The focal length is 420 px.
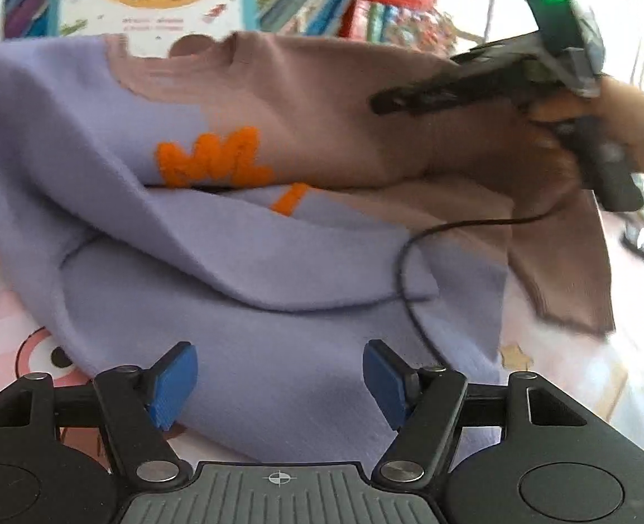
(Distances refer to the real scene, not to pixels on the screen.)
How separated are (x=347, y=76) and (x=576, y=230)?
21.3cm

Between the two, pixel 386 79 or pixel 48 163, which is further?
pixel 386 79

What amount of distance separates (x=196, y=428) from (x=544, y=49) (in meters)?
0.266

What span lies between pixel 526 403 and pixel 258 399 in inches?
4.04

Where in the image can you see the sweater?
[190, 254]

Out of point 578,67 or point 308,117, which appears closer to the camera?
point 578,67

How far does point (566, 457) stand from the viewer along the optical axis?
0.060m

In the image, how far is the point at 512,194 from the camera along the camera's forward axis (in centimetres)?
31.3

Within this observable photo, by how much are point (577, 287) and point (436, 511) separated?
0.936 feet

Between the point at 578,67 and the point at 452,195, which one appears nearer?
the point at 578,67

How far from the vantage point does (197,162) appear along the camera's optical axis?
0.255m

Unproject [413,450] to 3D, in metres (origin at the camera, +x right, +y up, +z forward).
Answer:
(0.017, -0.034, 0.068)

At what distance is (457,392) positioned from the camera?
0.294ft

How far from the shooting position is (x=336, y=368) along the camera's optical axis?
0.168 m

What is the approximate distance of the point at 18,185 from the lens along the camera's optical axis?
19.0 cm

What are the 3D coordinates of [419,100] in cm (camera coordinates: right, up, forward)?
(6.8, 10.9, 26.4)

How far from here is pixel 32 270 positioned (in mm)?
188

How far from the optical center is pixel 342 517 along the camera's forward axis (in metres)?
0.052
